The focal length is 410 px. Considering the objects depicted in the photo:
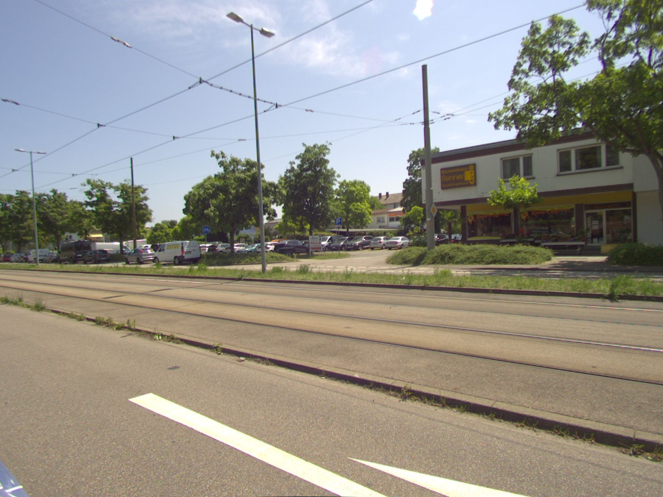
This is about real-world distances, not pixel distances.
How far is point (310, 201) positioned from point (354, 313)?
28.4m

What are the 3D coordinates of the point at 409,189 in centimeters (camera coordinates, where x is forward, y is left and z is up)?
(5726, -1054, 793)

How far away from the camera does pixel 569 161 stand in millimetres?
25003

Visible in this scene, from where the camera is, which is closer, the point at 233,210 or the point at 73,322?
the point at 73,322

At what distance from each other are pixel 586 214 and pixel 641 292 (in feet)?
66.1

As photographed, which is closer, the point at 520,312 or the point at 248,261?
the point at 520,312

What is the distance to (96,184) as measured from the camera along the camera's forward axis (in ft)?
151

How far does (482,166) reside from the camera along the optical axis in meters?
27.5

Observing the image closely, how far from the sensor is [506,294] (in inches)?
396

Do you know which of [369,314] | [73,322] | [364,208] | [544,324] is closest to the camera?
[544,324]

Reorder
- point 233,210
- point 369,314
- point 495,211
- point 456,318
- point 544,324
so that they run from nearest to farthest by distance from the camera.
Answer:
point 544,324, point 456,318, point 369,314, point 495,211, point 233,210

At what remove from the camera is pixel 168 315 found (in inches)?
353

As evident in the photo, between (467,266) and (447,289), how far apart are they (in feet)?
31.0

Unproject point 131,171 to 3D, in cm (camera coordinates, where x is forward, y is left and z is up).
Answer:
(4372, 2172, 816)

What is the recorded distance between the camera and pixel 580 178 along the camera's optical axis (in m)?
24.3

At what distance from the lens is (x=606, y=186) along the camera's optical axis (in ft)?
77.4

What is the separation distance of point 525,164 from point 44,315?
26101 mm

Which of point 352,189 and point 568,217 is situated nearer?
point 568,217

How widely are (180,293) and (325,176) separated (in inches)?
975

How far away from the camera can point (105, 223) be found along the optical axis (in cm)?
4450

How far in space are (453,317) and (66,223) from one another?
180 ft

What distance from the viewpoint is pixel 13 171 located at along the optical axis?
19.7 meters

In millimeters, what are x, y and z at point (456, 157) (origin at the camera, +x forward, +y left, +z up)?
(28521, -8397, 5978)
